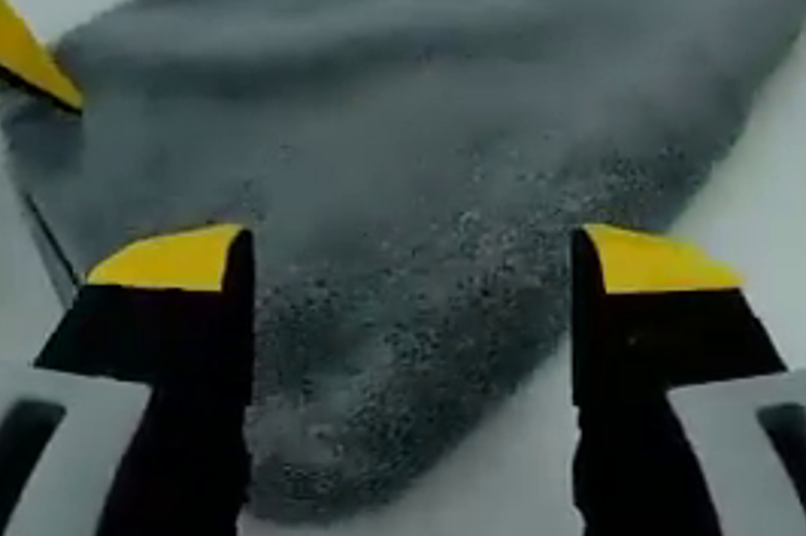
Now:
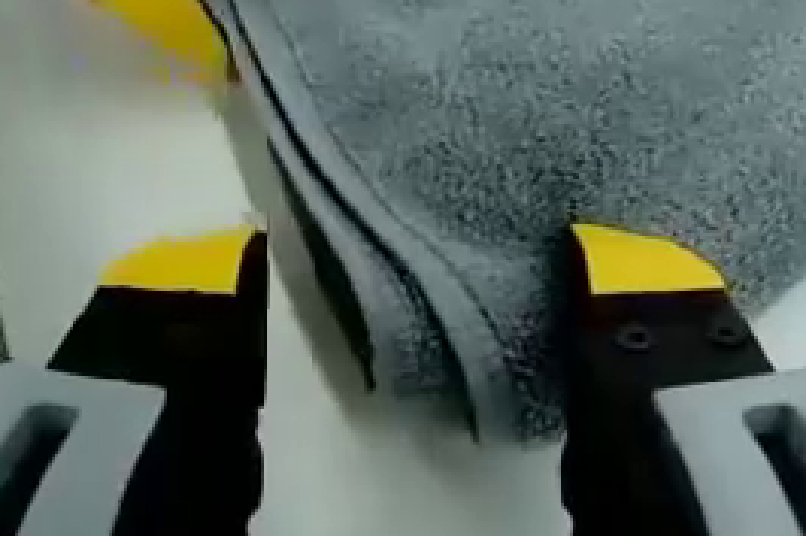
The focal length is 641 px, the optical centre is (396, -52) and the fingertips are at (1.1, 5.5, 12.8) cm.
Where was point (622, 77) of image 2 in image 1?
[344, 234]
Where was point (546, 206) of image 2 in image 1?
[284, 348]
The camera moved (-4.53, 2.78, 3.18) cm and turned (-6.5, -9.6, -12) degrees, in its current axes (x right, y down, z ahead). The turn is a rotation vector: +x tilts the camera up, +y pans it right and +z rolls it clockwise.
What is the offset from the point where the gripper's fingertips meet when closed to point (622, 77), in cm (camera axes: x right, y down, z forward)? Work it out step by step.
In image 1: (344, 234)
Lens distortion: too large to triangulate
Depth ≈ 13.7 cm
Right of the camera ≈ 5.1 cm
Down from the camera ≈ 2.9 cm
Offset = (right, down, depth) - fingertips = (5.1, 2.9, 13.7) - (1.1, 5.5, 12.8) = (4.0, -2.6, 0.9) cm
Would the fingertips close on that exact spot? no
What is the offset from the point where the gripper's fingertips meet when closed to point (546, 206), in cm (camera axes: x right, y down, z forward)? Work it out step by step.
In image 1: (284, 348)
Lens distortion: too large to triangulate
Depth ≈ 11.9 cm
Right of the camera ≈ 3.0 cm
Down from the camera ≈ 5.2 cm
Offset = (right, down, depth) - fingertips = (3.0, 5.2, 11.9) - (1.1, 5.5, 12.8) = (1.9, -0.3, -0.9) cm
Would the fingertips close on that exact spot? yes
